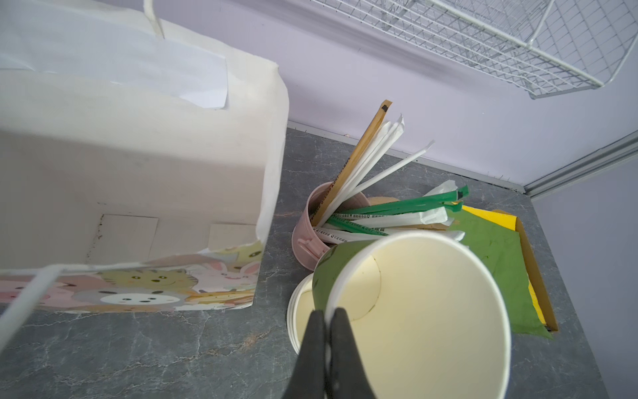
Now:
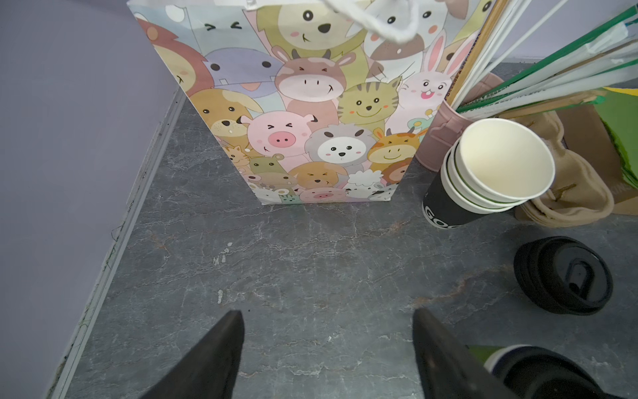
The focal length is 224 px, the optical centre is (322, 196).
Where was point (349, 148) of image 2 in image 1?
[152, 298]
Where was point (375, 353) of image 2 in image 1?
out of view
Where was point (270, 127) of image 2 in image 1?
out of view
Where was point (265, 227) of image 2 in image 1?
[58, 346]
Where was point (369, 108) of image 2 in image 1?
[156, 280]
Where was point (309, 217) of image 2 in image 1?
[137, 329]
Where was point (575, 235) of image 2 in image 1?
hidden
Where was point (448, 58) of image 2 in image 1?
[236, 267]
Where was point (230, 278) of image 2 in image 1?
out of view
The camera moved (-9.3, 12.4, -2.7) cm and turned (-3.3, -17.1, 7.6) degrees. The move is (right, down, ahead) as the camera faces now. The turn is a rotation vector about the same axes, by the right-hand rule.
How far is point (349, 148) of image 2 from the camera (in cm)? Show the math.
Same point in image 1: (152, 298)
Lens distortion: small, but non-square pixels can throw off triangulation
Depth by eye ~ 23.6 cm
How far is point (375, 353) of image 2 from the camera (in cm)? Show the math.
Same point in image 1: out of view, so can't triangulate
Depth by eye ~ 28.4 cm
